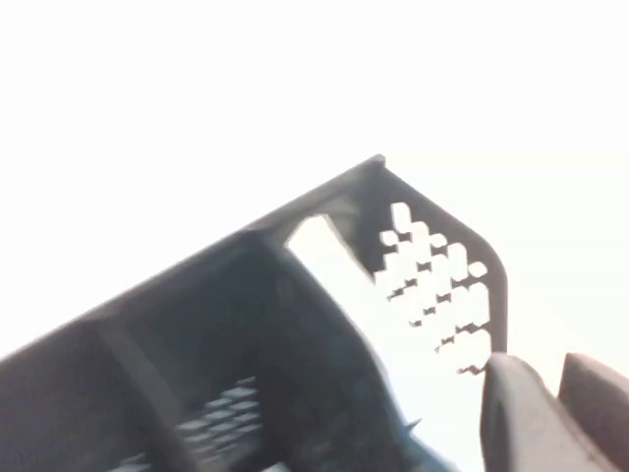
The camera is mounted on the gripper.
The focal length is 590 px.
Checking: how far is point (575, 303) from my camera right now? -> 612 mm
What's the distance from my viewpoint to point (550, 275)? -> 636 mm
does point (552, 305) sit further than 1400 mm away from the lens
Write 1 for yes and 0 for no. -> 0
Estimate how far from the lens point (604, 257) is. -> 656 mm
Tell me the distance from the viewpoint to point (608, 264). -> 649 mm
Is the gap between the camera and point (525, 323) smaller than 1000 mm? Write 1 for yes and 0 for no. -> 1
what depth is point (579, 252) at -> 660 mm
